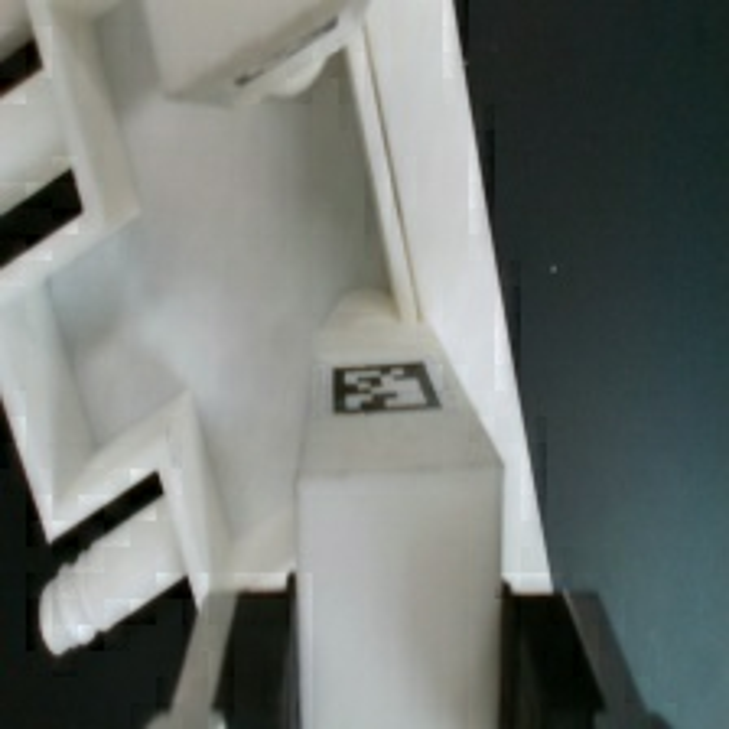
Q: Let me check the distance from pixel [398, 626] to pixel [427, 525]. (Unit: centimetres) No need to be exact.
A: 1 centimetre
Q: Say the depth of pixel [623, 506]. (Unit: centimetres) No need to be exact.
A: 17 centimetres
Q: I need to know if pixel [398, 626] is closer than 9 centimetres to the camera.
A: yes
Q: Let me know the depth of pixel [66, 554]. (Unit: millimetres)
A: 160 millimetres
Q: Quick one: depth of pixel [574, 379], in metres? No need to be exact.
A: 0.16 metres
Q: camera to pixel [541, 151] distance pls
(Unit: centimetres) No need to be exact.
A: 15 centimetres
